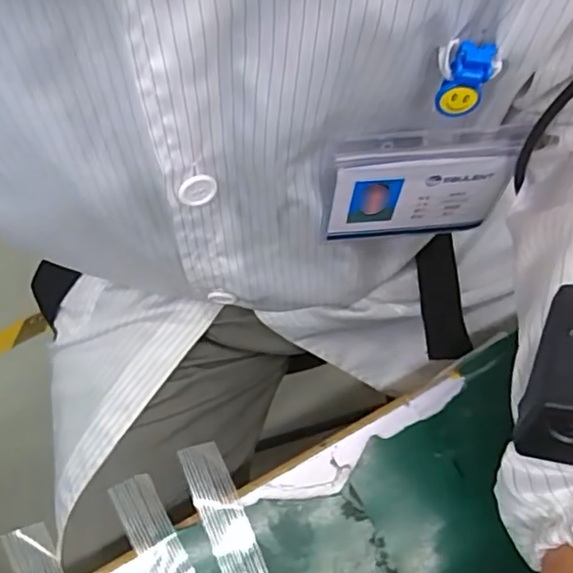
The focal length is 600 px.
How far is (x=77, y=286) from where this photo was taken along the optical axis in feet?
1.57

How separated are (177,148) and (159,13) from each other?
0.224 feet

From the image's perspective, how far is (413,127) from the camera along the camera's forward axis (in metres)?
0.29

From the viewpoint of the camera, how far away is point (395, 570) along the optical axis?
0.27 m

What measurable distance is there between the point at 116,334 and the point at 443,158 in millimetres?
288

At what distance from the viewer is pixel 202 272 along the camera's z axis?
0.37 m

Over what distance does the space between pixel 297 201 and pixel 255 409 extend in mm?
259

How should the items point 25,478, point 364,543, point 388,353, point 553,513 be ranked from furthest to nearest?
point 25,478, point 388,353, point 364,543, point 553,513

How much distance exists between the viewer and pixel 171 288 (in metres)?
0.42

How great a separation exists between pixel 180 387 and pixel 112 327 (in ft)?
0.24

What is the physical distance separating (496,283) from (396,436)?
0.25m

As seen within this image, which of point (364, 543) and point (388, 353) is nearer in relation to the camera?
point (364, 543)

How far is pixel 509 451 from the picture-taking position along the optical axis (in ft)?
0.73

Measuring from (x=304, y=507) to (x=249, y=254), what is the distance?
6.30 inches

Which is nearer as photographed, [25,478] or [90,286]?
[90,286]

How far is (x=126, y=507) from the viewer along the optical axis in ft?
0.89

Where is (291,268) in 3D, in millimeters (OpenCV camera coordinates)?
(2, -11, 386)

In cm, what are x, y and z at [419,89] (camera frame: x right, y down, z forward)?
(5.7, -8.5, 27.3)

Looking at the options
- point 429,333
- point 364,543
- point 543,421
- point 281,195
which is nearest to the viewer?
point 543,421

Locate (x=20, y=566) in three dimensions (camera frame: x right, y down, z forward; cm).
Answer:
(-12.4, 13.0, 26.1)

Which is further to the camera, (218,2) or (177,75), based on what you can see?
(177,75)

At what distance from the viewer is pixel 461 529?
0.906ft

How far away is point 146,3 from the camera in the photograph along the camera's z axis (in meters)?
0.22
